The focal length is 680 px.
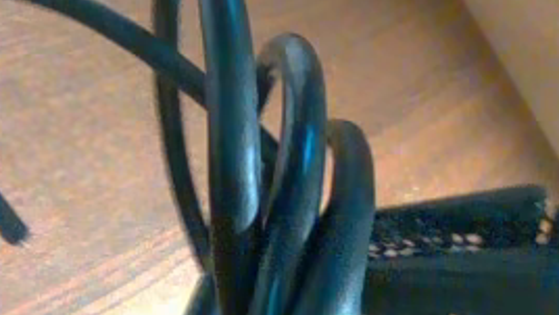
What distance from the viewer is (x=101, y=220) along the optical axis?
0.45 meters

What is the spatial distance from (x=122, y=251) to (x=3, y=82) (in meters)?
0.14

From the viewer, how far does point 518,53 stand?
2.688 feet

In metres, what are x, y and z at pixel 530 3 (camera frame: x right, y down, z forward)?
(0.291, -0.179, 0.788)

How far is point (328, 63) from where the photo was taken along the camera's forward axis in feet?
2.10

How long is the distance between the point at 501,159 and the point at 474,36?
0.16m

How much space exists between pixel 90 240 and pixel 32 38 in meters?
0.15

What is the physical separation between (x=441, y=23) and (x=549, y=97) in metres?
0.16

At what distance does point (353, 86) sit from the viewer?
652mm

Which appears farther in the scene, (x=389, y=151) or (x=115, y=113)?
(x=389, y=151)

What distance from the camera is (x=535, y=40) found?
80.1cm

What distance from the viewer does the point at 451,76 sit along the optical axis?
0.75 meters

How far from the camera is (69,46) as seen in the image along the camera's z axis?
0.48m

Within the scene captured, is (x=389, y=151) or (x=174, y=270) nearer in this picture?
(x=174, y=270)

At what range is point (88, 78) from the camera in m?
0.48

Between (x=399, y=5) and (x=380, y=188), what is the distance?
0.23m

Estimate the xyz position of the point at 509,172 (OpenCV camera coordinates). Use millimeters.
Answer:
(255, 16, 755)

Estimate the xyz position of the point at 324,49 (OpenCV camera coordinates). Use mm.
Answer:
(42, -103, 646)

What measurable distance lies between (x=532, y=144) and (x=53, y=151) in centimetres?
57.0

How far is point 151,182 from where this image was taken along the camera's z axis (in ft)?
1.59
